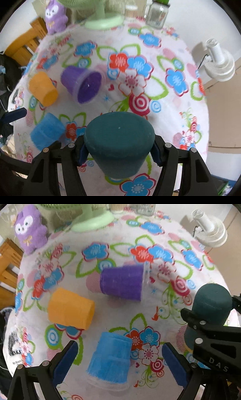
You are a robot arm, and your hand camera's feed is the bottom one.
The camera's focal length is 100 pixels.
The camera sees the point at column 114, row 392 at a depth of fifteen centimetres.
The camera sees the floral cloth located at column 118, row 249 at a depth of twenty-five centimetres.
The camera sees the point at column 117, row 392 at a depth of fifteen centimetres.
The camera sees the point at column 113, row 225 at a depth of twenty-nine centimetres.
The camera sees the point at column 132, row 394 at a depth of fifteen centimetres.
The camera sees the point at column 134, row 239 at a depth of twenty-six centimetres.
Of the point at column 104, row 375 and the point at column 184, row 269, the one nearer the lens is the point at column 104, row 375.
